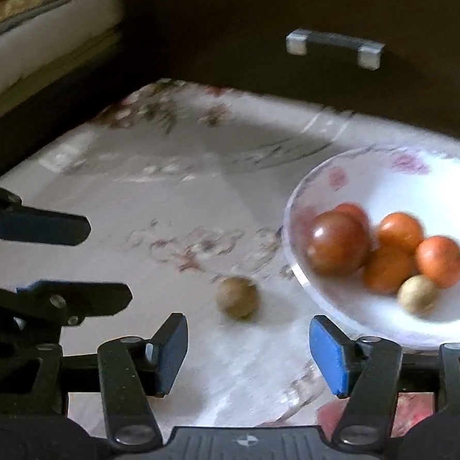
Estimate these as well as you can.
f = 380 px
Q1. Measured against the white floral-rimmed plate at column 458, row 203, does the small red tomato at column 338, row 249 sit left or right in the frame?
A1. left

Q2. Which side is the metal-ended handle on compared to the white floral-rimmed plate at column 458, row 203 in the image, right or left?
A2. left

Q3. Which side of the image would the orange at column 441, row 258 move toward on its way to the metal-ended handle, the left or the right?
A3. left

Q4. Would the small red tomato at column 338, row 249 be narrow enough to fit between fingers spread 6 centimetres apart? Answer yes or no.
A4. yes

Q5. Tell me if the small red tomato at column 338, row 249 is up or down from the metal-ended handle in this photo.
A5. down

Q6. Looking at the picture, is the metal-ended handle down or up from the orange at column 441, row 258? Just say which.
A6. up

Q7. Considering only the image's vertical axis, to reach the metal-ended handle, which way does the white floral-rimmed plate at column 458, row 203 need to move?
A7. up

